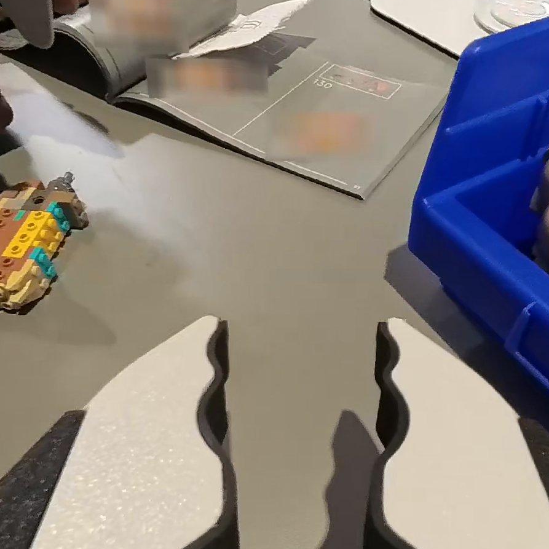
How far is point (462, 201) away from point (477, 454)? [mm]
144 millimetres
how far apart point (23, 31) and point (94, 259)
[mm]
125 millimetres
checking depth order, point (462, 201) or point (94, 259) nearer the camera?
point (462, 201)
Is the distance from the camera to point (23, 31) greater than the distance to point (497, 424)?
yes
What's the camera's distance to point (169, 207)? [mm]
288 millimetres
